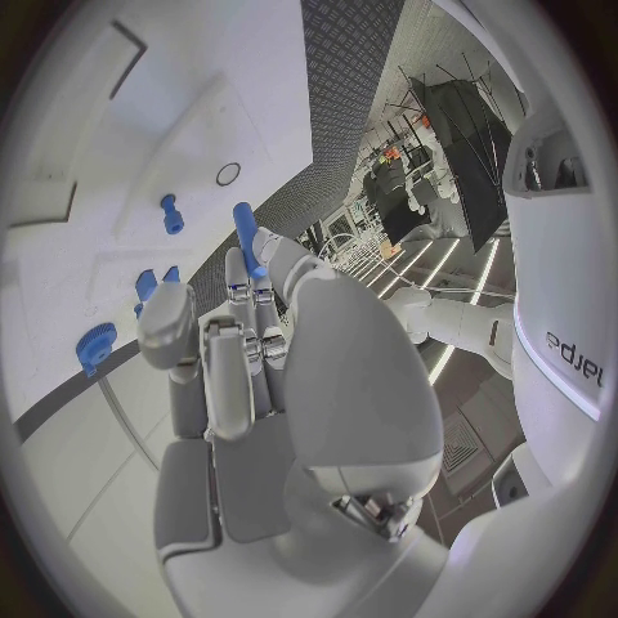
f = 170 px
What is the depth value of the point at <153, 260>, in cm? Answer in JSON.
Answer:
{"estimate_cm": 12.8}
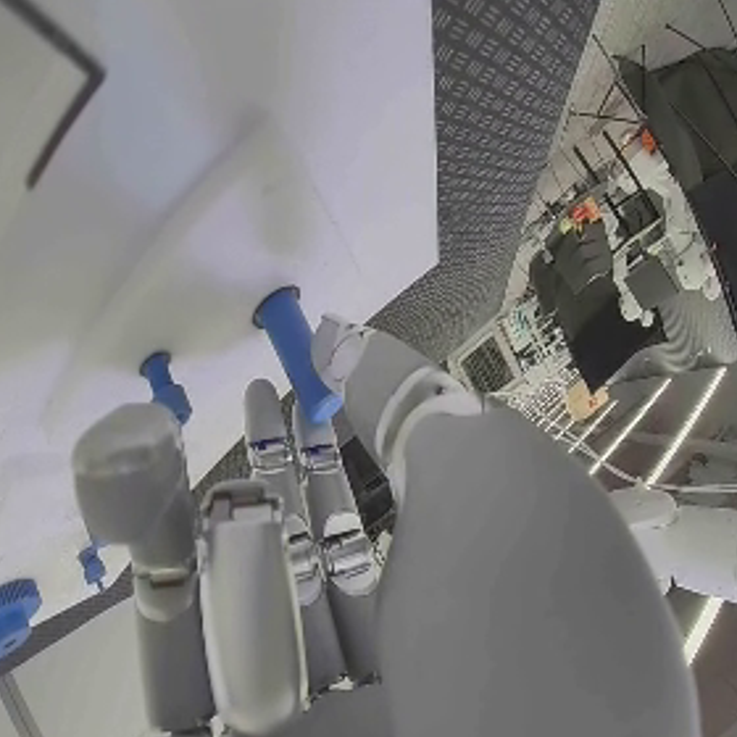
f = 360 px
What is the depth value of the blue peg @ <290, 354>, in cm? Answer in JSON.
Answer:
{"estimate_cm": 13.1}
